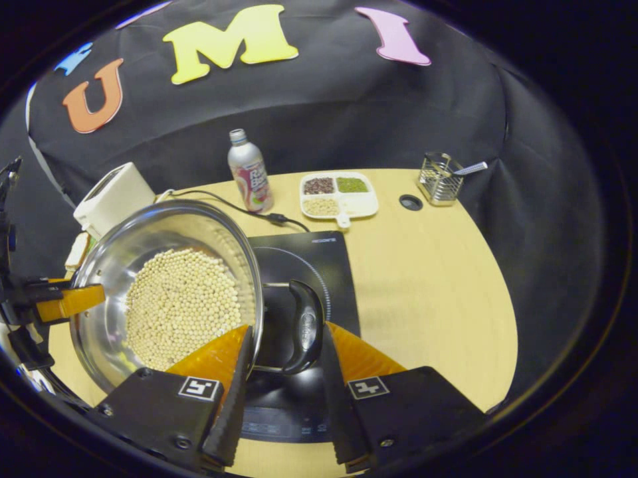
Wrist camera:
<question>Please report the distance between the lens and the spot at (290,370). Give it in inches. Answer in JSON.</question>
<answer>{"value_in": 4}</answer>
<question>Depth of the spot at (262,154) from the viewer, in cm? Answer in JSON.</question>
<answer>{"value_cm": 57}</answer>
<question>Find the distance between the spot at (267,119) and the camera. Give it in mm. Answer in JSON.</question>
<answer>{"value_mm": 482}</answer>
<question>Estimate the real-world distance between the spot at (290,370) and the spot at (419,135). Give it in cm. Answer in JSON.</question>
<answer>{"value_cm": 69}</answer>
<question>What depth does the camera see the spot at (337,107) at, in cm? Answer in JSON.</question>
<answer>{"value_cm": 47}</answer>
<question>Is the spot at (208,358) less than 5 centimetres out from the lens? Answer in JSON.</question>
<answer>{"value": false}</answer>
